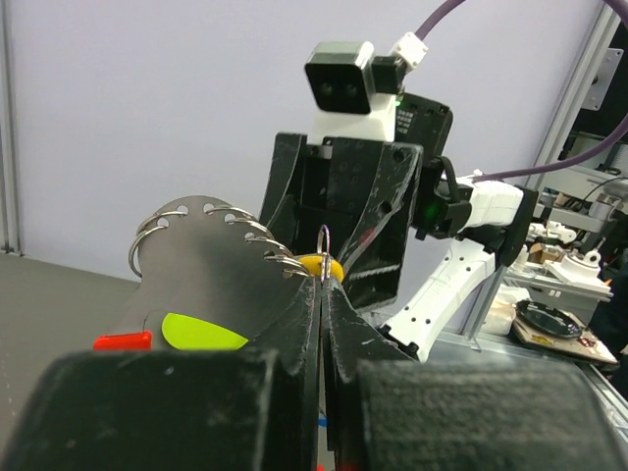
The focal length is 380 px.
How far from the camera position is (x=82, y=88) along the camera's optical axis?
0.71m

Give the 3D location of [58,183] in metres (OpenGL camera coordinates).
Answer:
(-0.534, 0.109, -0.777)

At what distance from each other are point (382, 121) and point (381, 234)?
75mm

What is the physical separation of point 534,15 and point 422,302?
0.53m

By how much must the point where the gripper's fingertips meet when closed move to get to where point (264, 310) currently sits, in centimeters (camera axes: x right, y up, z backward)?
(-2.2, -1.0, -0.1)

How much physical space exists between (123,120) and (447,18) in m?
0.62

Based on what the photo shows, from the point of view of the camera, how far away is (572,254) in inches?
50.51

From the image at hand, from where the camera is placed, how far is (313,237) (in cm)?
27.2

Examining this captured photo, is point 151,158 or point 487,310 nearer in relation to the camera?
point 151,158

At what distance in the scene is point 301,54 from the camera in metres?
0.67

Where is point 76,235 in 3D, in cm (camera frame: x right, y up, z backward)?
(-52.2, 0.0, -81.7)

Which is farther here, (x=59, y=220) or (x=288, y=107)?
(x=59, y=220)

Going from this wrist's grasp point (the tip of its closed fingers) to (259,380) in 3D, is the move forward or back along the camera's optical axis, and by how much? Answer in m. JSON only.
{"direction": "back", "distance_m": 0.115}

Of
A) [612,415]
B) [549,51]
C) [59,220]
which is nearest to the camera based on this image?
[549,51]

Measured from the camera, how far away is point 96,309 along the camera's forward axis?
0.67m

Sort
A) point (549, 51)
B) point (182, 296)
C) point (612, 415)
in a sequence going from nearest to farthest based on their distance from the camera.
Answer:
point (182, 296) < point (549, 51) < point (612, 415)

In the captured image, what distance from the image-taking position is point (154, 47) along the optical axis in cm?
67.8

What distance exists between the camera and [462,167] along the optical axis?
2.446 feet

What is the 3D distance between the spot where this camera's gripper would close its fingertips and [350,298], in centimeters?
7.8

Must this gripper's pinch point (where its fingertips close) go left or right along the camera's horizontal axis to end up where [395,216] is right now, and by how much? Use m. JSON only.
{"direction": "right", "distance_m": 0.047}

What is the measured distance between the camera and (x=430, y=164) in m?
0.32

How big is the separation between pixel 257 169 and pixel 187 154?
138mm

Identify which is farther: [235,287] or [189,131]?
[189,131]

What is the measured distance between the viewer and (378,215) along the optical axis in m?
0.22

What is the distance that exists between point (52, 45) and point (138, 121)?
7.47 inches

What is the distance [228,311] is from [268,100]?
0.62 meters

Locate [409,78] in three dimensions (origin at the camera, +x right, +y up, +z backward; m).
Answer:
(0.164, 0.286, -0.689)
